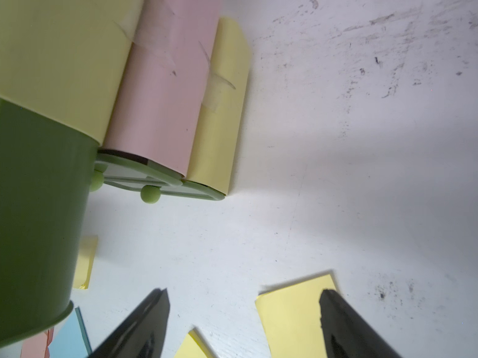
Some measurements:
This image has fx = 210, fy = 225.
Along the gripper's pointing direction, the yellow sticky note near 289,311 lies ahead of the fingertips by 6.4 cm.
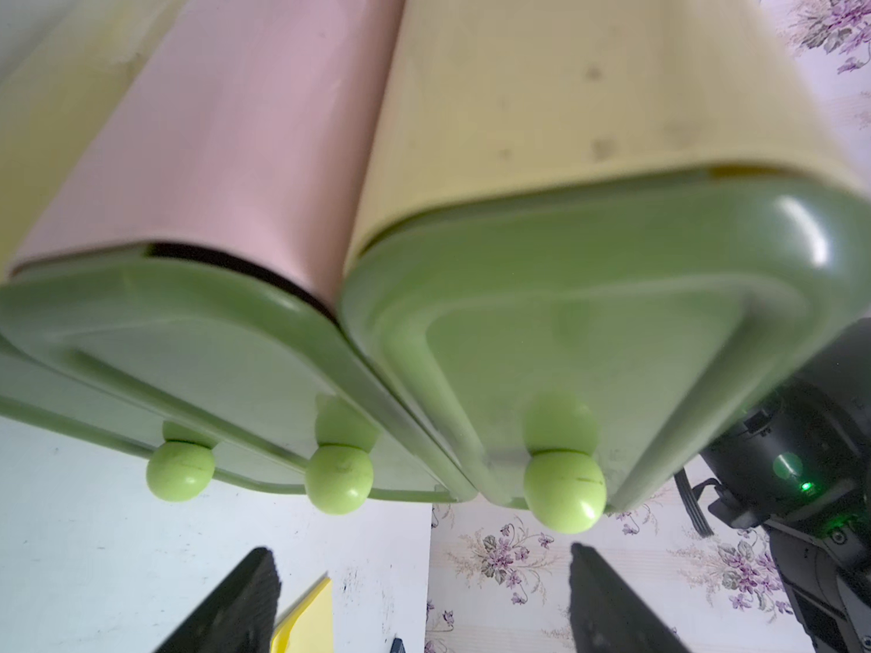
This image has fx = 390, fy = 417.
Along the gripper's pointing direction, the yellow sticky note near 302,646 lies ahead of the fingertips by 10.2 cm.
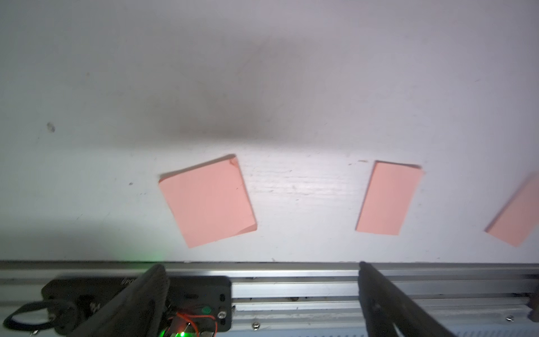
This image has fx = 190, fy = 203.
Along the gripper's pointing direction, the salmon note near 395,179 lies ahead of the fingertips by 11.0 cm.
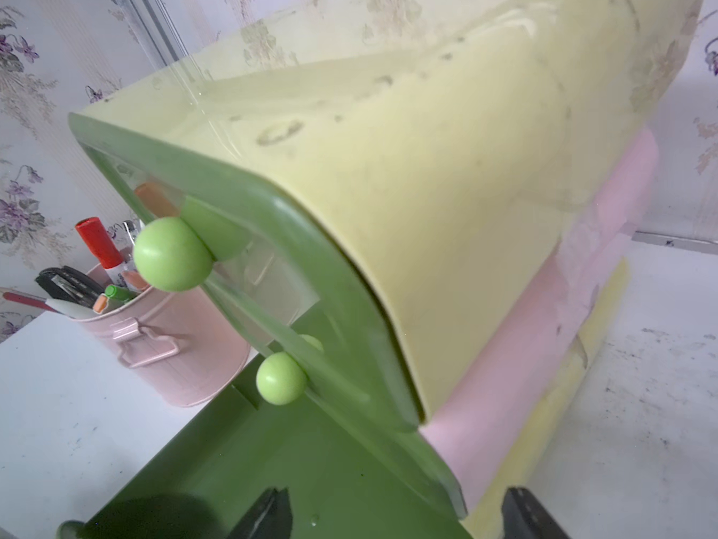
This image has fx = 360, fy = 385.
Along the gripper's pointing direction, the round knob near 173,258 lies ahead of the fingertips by 4.6 cm.
